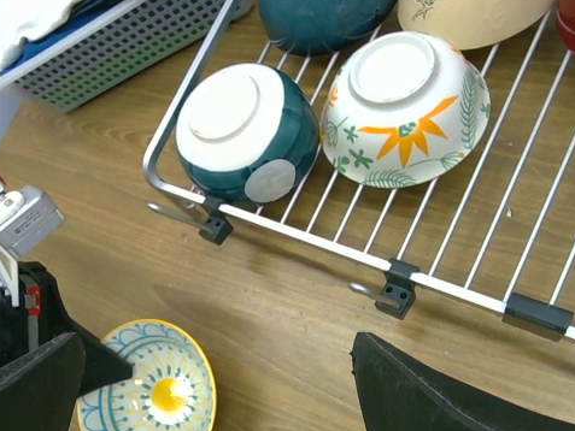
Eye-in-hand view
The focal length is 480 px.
What's the lateral misalignment of the floral bowl near column 147, row 425 relative to the jaws?
left: 2.6 in

What's the horizontal offset of the dish rack near column 457, row 235 from the tool tip in this view?
right: 6.9 in

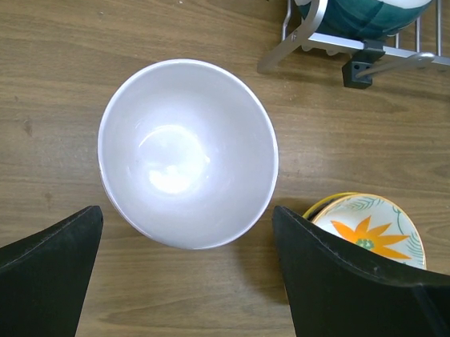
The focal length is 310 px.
What's the lateral misalignment of the floral bowl near column 367, row 220 relative to the jaws?
right: 5.9 in

What's the horizontal offset of the teal bowl near column 367, row 8 from the tool tip in this view?
right: 4.9 in

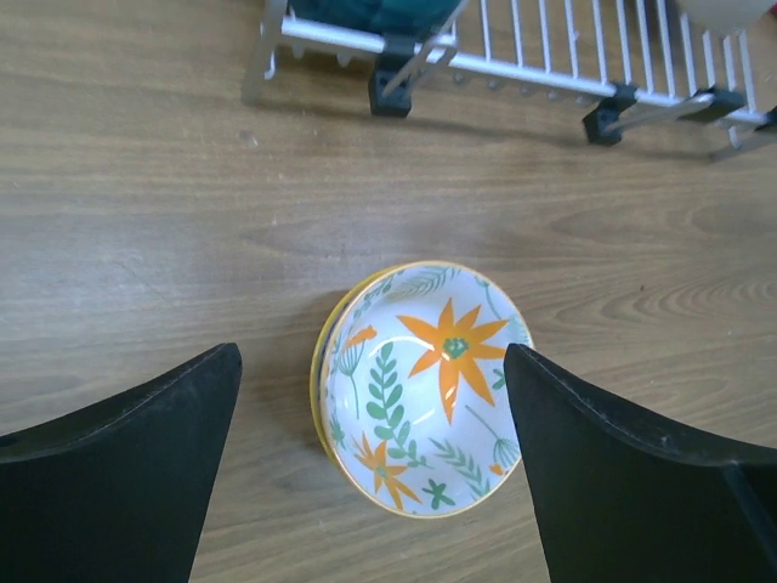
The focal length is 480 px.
What's the lateral misalignment of the floral bowl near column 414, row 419 relative to the jaws?
right: 0.8 in

